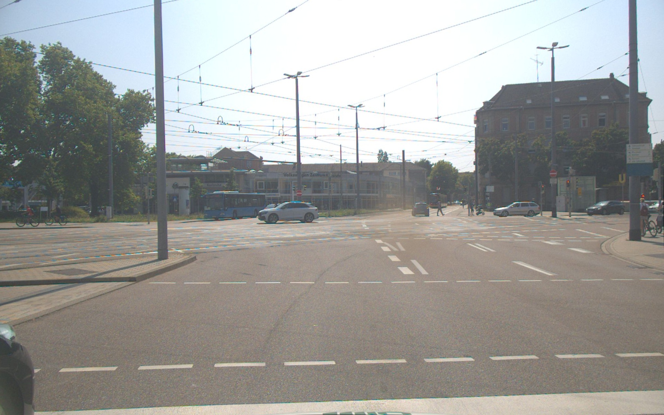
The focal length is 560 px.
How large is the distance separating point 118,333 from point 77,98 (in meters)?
63.1

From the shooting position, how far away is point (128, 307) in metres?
8.37

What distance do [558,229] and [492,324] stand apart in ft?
80.9

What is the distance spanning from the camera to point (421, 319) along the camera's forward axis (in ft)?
25.0

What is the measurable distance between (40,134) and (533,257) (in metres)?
58.6

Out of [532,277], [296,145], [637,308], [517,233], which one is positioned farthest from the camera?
[296,145]

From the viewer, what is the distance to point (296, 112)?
183ft

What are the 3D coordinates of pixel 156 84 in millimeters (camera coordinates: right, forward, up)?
(-4616, 14270, 2904)

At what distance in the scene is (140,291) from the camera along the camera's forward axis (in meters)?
9.97

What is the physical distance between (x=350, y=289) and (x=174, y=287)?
3.31 metres

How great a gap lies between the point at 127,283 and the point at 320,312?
4700mm

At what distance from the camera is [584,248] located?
19.8 m

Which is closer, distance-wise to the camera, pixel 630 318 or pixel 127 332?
pixel 127 332

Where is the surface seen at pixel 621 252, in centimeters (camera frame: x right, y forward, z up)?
(919, 1806, -150)

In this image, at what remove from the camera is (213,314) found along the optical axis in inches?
309

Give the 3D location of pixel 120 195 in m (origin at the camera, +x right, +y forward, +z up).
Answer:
(-30.01, 77.38, 1.11)

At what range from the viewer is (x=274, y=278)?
39.1 ft

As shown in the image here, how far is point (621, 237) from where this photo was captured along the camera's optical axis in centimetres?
2392

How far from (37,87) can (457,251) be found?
59491 mm

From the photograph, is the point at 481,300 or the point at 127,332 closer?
the point at 127,332

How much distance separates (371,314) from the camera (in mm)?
8065

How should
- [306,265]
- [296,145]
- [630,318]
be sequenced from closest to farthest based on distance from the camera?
[630,318] < [306,265] < [296,145]

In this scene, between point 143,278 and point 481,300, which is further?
point 143,278
